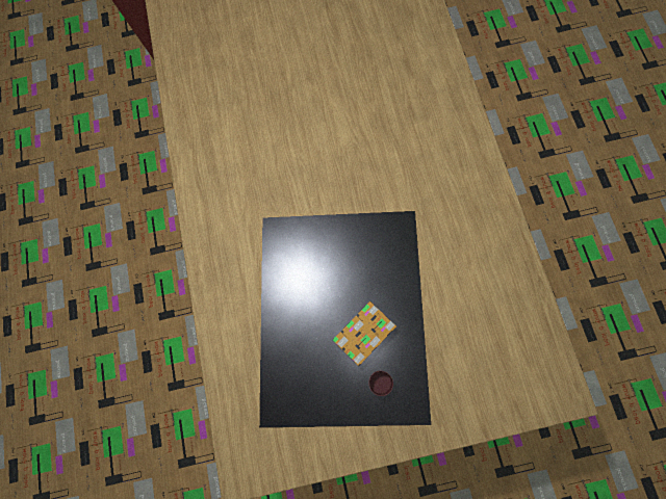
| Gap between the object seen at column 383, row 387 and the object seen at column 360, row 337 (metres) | 0.04 metres |
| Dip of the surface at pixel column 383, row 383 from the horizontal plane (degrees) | 1 deg |
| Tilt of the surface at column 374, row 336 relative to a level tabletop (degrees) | 0 deg |
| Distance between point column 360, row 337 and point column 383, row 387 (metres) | 0.14 metres |
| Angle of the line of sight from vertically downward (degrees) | 15 deg |
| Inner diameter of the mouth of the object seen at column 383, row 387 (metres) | 0.06 metres |
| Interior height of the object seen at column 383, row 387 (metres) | 0.05 metres |
